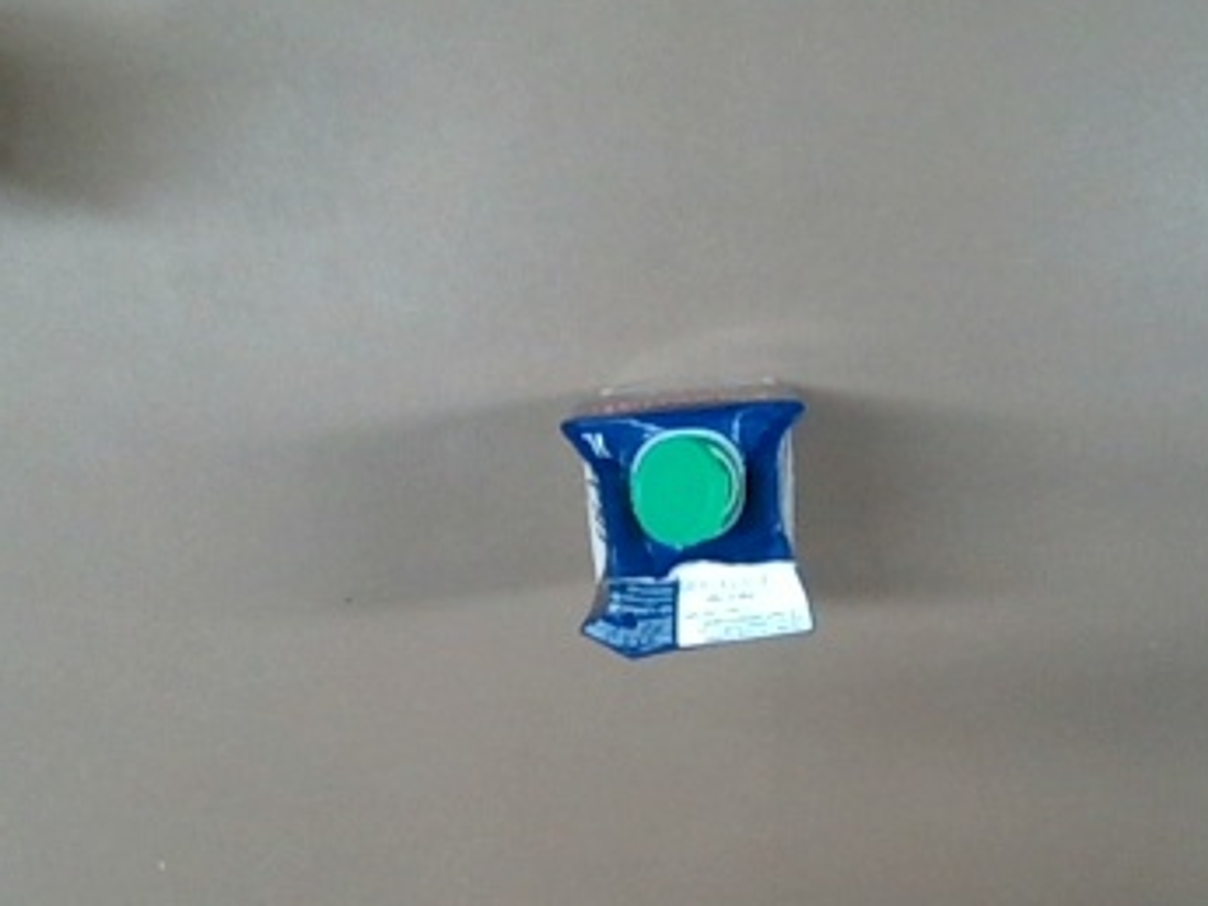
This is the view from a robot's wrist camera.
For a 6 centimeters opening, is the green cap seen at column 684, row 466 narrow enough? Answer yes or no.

Yes.

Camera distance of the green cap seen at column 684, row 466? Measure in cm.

37.9

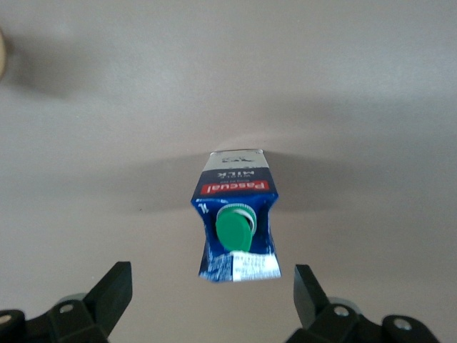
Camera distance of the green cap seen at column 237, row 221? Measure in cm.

20.7

